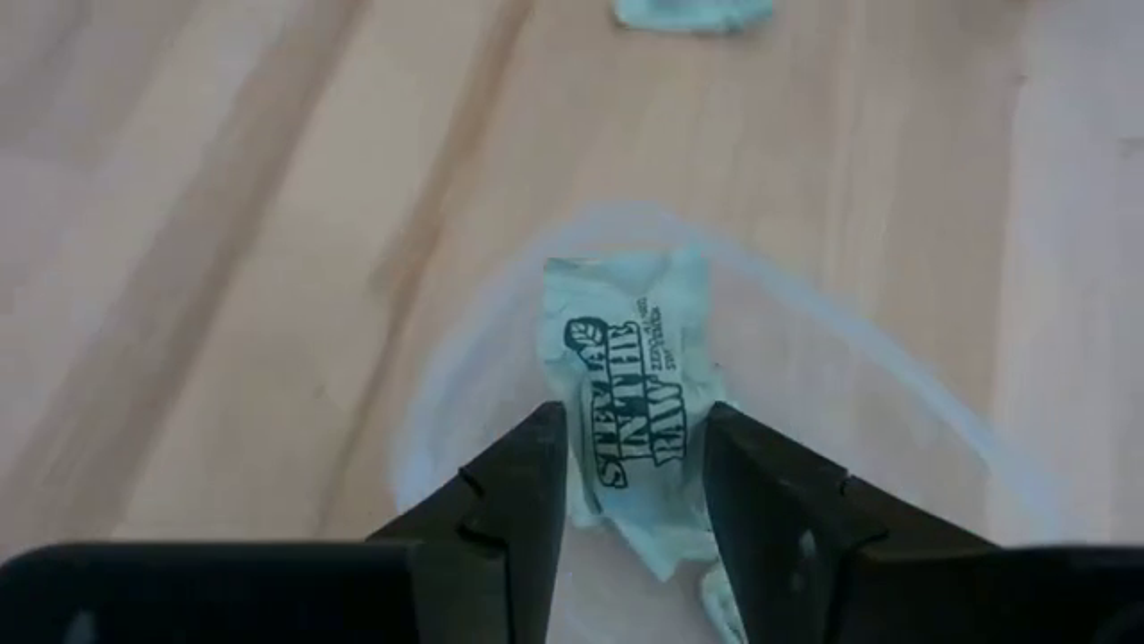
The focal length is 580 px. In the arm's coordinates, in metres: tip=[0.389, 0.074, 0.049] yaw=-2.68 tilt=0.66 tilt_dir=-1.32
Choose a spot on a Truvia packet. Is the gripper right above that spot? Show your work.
Truvia packet: at (637, 403)
Where the gripper would land: (630, 427)
Gap right in the picture ≈ 0.000 m
Gap up in the picture ≈ 0.004 m
Picture right, in the arm's axes = (cos(yaw), sin(yaw)) = (cos(-2.68), sin(-2.68)) = (-0.895, -0.445)
Picture up, in the arm's axes = (-sin(yaw), cos(yaw)) = (0.445, -0.895)
Move = gap right × picture right + gap up × picture up = 0.000 × (-0.895, -0.445) + 0.004 × (0.445, -0.895) = (0.002, -0.004) m
Target = tip + move = (0.389, 0.074) + (0.002, -0.004) = (0.391, 0.070) m
Length of the move = √(0.002² + (-0.004)²) = 0.004 m
Lined up (within 0.02 m)? 0.004 < 0.02, so yes
